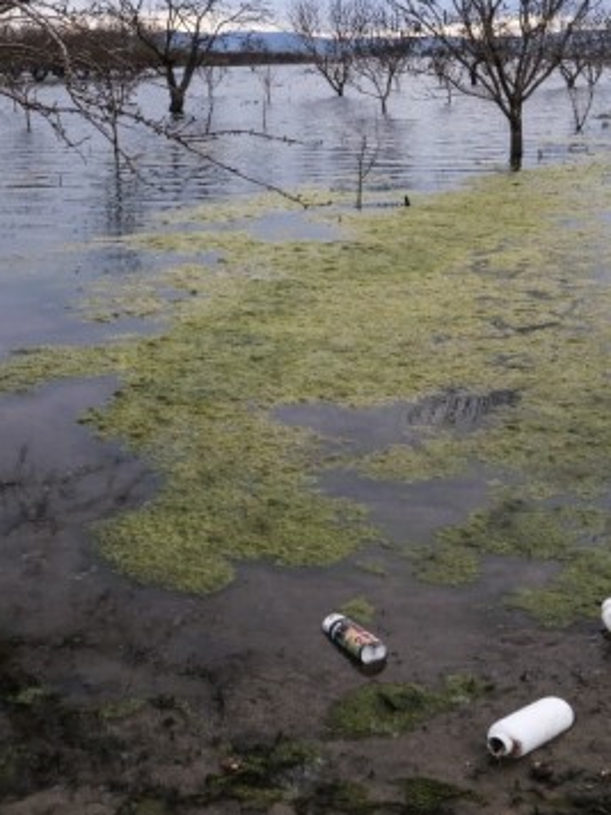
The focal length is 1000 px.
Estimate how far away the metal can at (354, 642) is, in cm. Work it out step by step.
Endpoints: (323, 617), (384, 665)
True span ≈ 28.7 cm
Apparent span = sqrt((384 - 323)^2 + (665 - 617)^2) = 78 px
Depth = focal length * true span / apparent span = 1000 * 28.7 / 78 = 367.9 cm
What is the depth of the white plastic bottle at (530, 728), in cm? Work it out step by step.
Endpoints: (488, 751), (570, 705)
True span ≈ 30.3 cm
Apparent span = sqrt((570 - 488)^2 + (751 - 705)^2) = 94 px
Depth = focal length * true span / apparent span = 1000 * 30.3 / 94 = 322.3 cm
